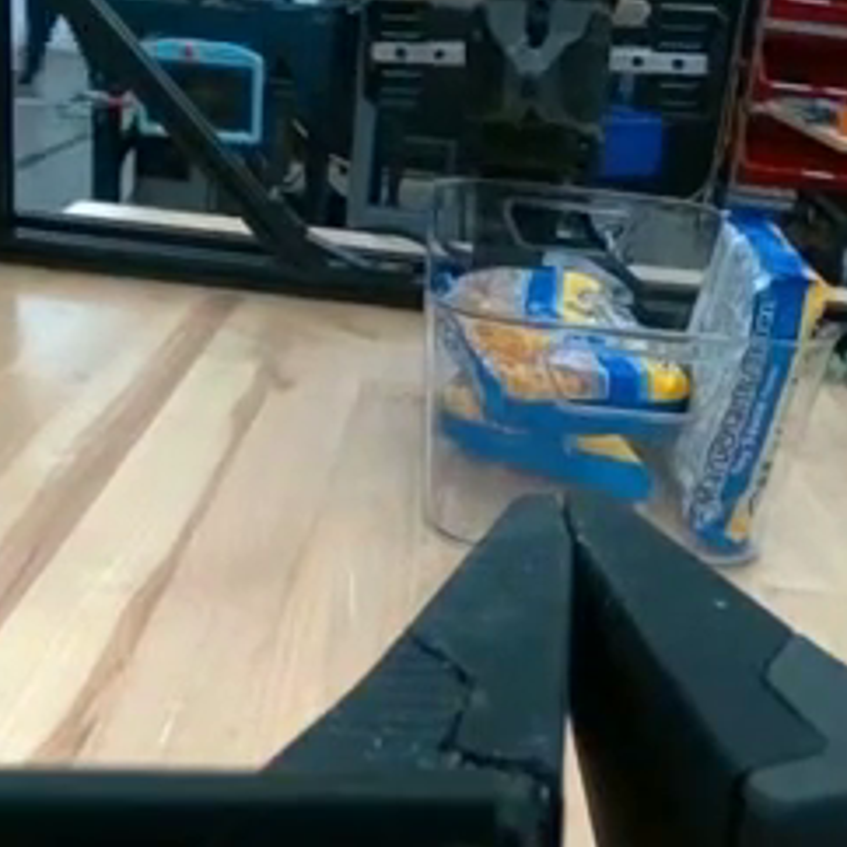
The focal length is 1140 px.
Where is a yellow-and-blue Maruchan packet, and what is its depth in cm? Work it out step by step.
Pixel: (565, 383)
Endpoints: (453, 350), (652, 350)
Size in the image = 652 − 453 = 199 px
True size ≈ 7.8 cm
Distance = focal length × true size / size in the image = 1140 × 7.8 / 199 = 44.7 cm
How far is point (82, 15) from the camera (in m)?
0.72
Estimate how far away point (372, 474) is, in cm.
52.4
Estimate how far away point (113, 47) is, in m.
0.72
